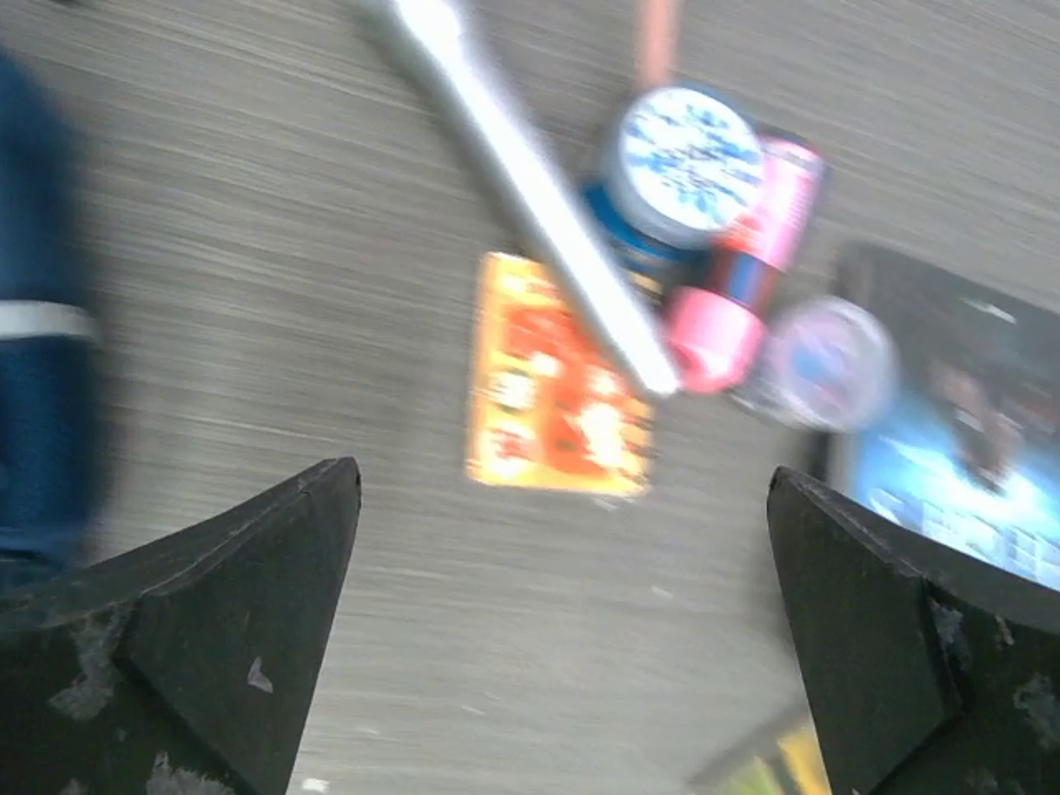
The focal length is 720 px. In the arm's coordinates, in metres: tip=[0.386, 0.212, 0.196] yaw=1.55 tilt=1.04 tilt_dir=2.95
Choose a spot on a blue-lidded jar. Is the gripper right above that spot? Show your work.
Blue-lidded jar: pixel (684, 166)
Spot straight below the gripper: (449, 486)
Error right in the image: about 0.082 m
Error up in the image: about 0.131 m
Image right, in the arm's axes = (cos(yaw), sin(yaw)) = (cos(1.55), sin(1.55)) = (0.021, 1.000)
Image up, in the arm's axes = (-sin(yaw), cos(yaw)) = (-1.000, 0.021)
Move = error right * image right + error up * image up = 0.082 * (0.021, 1.000) + 0.131 * (-1.000, 0.021) = (-0.129, 0.085) m
New position = tip + move = (0.386, 0.212) + (-0.129, 0.085) = (0.257, 0.297) m
Length of the move = sqrt((-0.129)^2 + 0.085^2) = 0.154 m
Lined up (within 0.02 m)? 0.154 >= 0.02, so no
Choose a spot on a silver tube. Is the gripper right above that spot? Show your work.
Silver tube: pixel (529, 174)
Spot straight below the gripper: (449, 486)
Error right in the image: about 0.024 m
Error up in the image: about 0.132 m
Image right, in the arm's axes = (cos(yaw), sin(yaw)) = (cos(1.55), sin(1.55)) = (0.021, 1.000)
Image up, in the arm's axes = (-sin(yaw), cos(yaw)) = (-1.000, 0.021)
Move = error right * image right + error up * image up = 0.024 * (0.021, 1.000) + 0.132 * (-1.000, 0.021) = (-0.131, 0.027) m
New position = tip + move = (0.386, 0.212) + (-0.131, 0.027) = (0.255, 0.239) m
Length of the move = sqrt((-0.131)^2 + 0.027^2) = 0.134 m
Lined up (within 0.02 m)? 0.134 >= 0.02, so no
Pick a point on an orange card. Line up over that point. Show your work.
Orange card: pixel (554, 398)
Spot straight below the gripper: (449, 486)
Error right in the image: about 0.045 m
Error up in the image: about 0.041 m
Image right, in the arm's axes = (cos(yaw), sin(yaw)) = (cos(1.55), sin(1.55)) = (0.021, 1.000)
Image up, in the arm's axes = (-sin(yaw), cos(yaw)) = (-1.000, 0.021)
Move = error right * image right + error up * image up = 0.045 * (0.021, 1.000) + 0.041 * (-1.000, 0.021) = (-0.040, 0.046) m
New position = tip + move = (0.386, 0.212) + (-0.040, 0.046) = (0.346, 0.258) m
Length of the move = sqrt((-0.040)^2 + 0.046^2) = 0.061 m
Lined up already (within 0.02 m)? 0.061 >= 0.02, so no
